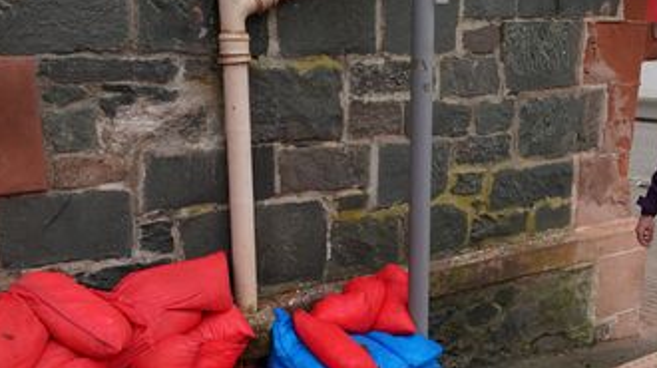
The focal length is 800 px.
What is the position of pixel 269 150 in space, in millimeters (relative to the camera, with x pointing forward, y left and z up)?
(3169, 230, 127)

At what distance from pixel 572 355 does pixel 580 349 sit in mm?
113

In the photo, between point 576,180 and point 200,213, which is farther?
point 576,180

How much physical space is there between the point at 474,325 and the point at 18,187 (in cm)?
225

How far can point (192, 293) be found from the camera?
2763 millimetres

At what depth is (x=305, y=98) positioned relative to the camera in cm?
324

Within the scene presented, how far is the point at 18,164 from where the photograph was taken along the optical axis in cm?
265

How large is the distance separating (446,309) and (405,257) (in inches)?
14.0

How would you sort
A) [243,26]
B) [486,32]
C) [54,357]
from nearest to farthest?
[54,357] → [243,26] → [486,32]

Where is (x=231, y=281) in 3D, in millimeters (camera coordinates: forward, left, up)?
(3137, 380, -386)

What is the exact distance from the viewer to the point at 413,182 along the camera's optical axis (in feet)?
10.1

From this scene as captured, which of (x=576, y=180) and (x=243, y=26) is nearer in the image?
(x=243, y=26)

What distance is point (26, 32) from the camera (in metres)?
2.62

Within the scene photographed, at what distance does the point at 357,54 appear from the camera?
336 cm

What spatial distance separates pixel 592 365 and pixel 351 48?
212 cm

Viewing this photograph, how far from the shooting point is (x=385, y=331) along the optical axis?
3.11m

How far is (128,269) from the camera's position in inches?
115

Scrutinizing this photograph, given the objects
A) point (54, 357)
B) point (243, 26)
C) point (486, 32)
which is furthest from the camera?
point (486, 32)

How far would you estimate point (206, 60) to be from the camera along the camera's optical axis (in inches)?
118

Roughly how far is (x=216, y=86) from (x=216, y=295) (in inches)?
30.7

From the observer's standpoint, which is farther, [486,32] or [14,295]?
[486,32]

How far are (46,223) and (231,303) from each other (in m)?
0.70

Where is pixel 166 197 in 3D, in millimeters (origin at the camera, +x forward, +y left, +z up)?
(2963, 597, -55)
